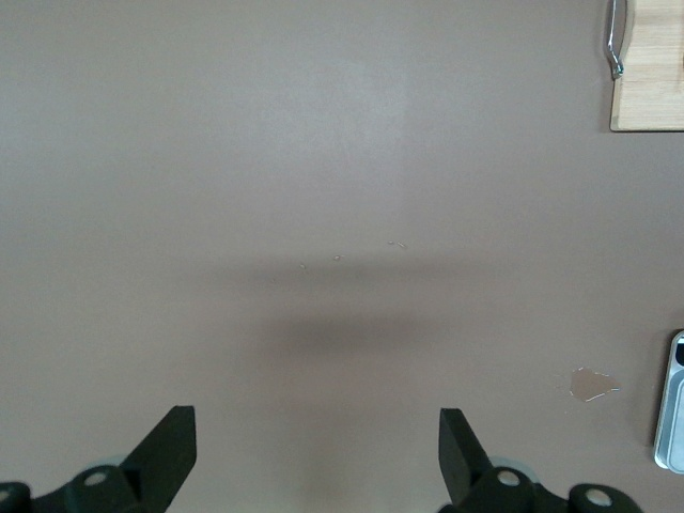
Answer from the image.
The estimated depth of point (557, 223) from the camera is 52.7 centimetres.
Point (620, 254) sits 53.4 centimetres from the camera.
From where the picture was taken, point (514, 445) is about 59.1 centimetres away.
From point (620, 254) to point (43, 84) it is 75.7 centimetres.
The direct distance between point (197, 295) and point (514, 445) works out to 49.5 centimetres.
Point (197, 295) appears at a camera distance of 55.4 centimetres.
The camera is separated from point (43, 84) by 50.3 centimetres.
